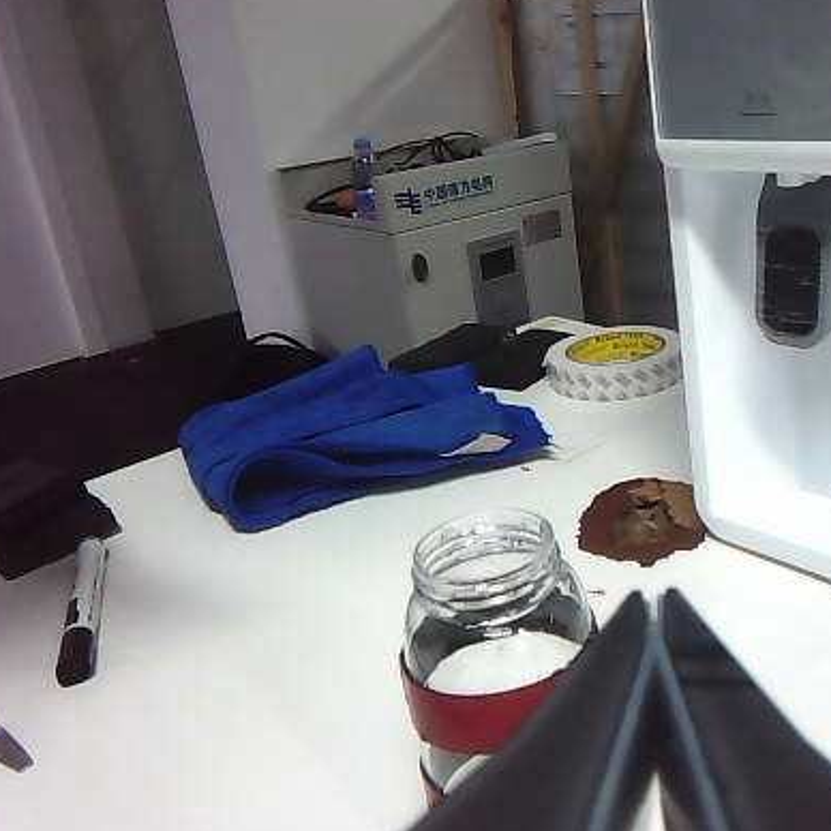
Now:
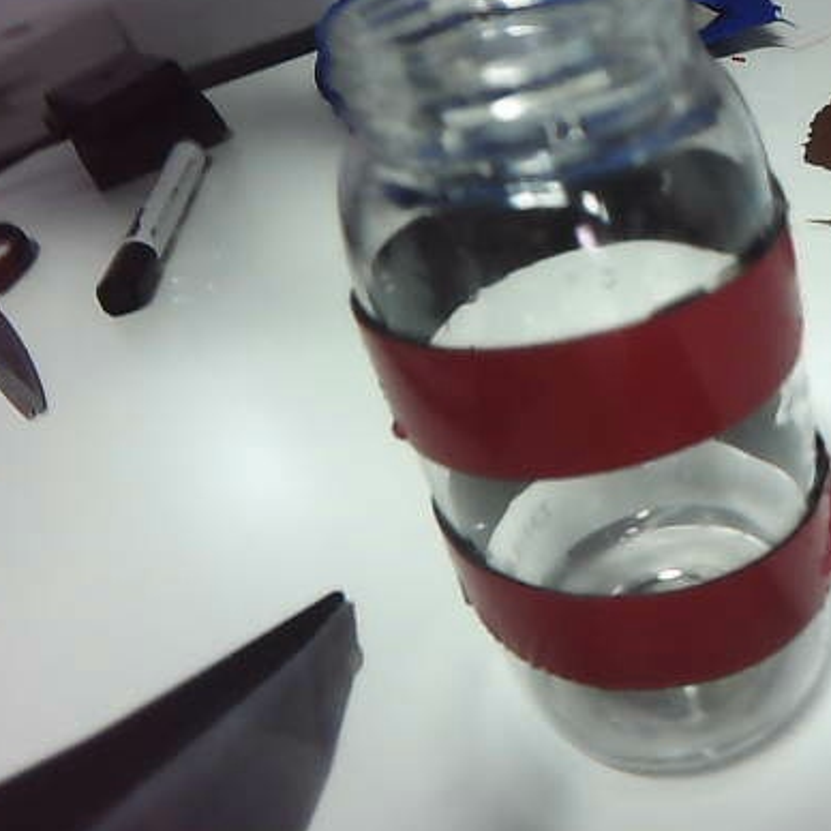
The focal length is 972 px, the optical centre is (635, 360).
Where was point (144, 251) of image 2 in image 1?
[86, 633]
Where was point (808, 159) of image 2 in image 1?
[581, 547]
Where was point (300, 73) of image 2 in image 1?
[169, 468]
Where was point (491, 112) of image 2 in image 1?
[491, 595]
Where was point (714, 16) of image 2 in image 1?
[508, 442]
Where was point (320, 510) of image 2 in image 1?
[291, 809]
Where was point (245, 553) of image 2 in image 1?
out of view
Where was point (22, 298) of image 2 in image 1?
out of view
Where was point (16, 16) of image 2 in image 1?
out of view
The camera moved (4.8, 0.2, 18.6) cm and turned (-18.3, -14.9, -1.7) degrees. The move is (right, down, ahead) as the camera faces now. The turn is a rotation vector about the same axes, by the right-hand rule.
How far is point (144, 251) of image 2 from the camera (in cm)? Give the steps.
Same point in image 1: (86, 633)
Lens distortion: small
With the camera's turn undone = (86, 633) rotated by (18.3, 14.9, 1.7) degrees = (393, 293)
Parallax in x = 393 - 144 = 249 px
Pixels from centre = 393 - 635 = -242 px
Depth = (focal length × move right - pixels from centre × move ahead) / parallax = (972 × 4.8 - (-242) × 18.6) / 249 = (4665.6 - (-4501.2)) / 249 = 9166.8 / 249 = 36.8 cm
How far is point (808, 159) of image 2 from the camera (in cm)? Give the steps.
Same point in image 1: (581, 547)
Lens distortion: small
With the camera's turn undone = (581, 547) rotated by (18.3, 14.9, 1.7) degrees = (837, 235)
Parallax in y = 235 - 159 = 76 px
Pixels from centre = 235 - 360 = -125 px
Depth = (focal length × move down - pixels from centre × move ahead) / parallax = (972 × 0.2 - (-125) × 18.6) / 76 = (194.4 - (-2325)) / 76 = 2519.4 / 76 = 33.1 cm
